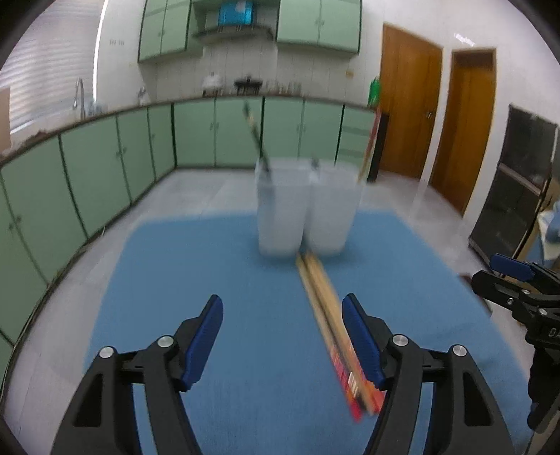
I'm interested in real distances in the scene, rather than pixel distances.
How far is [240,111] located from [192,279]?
76.53 inches

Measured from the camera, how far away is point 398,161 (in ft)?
8.067

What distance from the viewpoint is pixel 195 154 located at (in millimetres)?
2069

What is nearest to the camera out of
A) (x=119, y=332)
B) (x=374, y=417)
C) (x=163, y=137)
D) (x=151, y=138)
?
(x=374, y=417)

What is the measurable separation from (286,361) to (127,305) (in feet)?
0.687

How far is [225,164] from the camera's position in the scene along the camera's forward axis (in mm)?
2121

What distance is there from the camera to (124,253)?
0.299m

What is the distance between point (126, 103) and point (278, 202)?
243.8cm

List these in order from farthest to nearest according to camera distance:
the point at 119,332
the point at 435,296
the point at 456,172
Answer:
the point at 456,172
the point at 435,296
the point at 119,332

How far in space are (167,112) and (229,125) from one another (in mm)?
663

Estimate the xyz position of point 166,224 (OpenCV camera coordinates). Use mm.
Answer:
(-216, -7, 377)

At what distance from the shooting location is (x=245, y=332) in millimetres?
215

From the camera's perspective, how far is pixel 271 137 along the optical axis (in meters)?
1.954

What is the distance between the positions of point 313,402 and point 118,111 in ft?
5.709

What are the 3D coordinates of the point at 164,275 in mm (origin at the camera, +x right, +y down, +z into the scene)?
(-163, 66, 272)

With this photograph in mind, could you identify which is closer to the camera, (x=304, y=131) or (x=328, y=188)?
(x=328, y=188)

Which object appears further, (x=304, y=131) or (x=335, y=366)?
(x=304, y=131)

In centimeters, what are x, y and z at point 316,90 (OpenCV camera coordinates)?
(40.0, -154.5, 208.9)

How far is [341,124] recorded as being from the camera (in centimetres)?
181.7

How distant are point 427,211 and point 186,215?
2.058 meters

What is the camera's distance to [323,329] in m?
0.223

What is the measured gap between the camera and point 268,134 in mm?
1936

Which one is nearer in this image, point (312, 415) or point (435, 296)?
point (312, 415)
